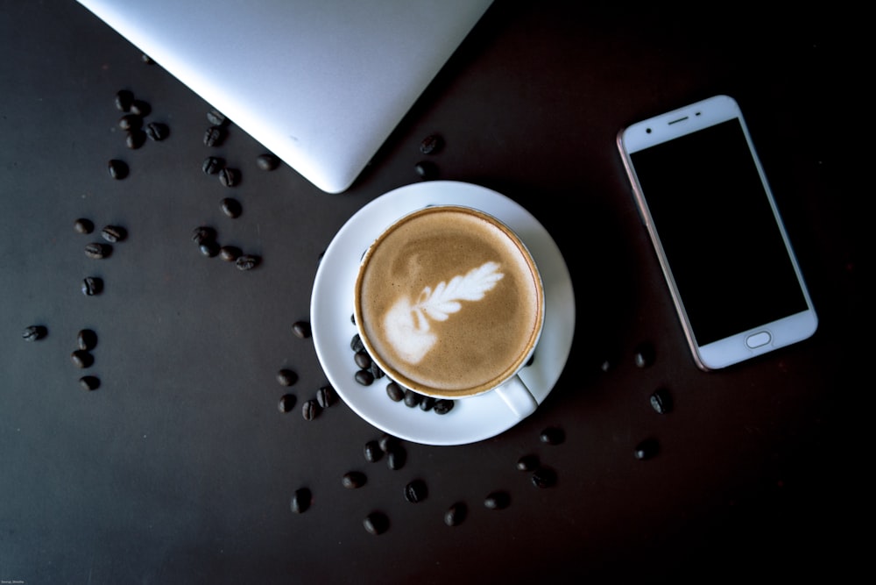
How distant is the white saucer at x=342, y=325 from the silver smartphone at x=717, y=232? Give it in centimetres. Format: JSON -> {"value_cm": 22.8}
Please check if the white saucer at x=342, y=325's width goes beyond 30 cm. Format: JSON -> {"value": false}
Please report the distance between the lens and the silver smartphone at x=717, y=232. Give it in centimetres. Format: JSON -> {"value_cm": 45.9}
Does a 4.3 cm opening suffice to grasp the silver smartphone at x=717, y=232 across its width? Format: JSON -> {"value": false}
